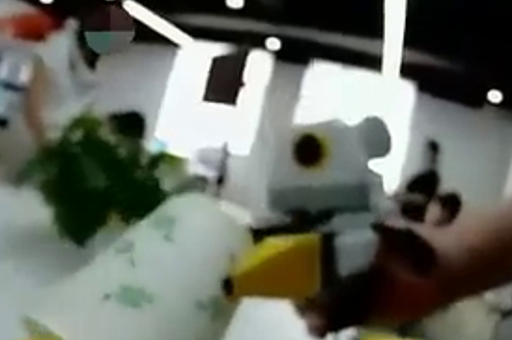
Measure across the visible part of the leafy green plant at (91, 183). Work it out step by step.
Actual size ≈ 23.5 cm
Opposite edges: (55, 216), (139, 142)
Size in the image = √((139 − 55)² + (216 − 142)²) = 112 px
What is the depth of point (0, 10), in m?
4.755
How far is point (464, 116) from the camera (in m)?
4.672
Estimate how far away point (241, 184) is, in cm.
558.6
